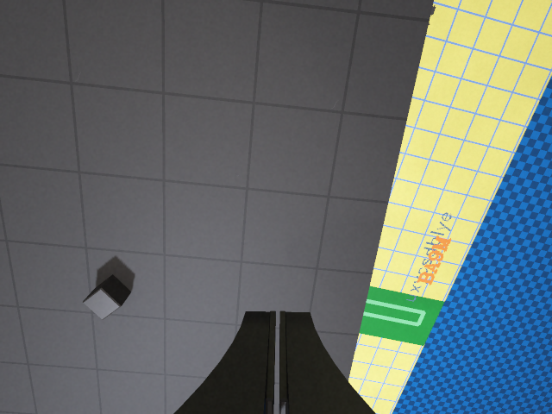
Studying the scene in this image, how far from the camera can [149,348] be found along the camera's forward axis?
278mm

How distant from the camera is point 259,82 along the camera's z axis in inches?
8.31

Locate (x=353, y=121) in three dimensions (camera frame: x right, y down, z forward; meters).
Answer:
(0.050, -0.056, 0.219)

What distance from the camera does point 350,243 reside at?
0.813 ft

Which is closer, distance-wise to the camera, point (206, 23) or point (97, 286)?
point (206, 23)

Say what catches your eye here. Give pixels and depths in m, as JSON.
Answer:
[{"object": "block", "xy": [107, 297], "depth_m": 0.239}]

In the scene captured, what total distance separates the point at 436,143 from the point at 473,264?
113.9 cm

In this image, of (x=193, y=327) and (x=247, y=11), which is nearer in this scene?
(x=247, y=11)

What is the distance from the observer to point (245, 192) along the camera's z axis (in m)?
0.235

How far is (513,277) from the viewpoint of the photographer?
3.909 feet

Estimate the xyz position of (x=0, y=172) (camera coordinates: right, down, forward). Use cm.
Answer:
(-18.7, -2.4, 22.9)

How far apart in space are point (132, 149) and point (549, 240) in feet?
4.543

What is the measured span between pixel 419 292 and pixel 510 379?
1492mm

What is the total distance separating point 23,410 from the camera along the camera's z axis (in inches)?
11.82

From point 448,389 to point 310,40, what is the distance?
1578 mm

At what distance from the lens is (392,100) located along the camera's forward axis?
21.5 cm

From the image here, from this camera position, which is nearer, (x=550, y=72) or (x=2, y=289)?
(x=550, y=72)

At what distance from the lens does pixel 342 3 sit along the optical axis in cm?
19.7
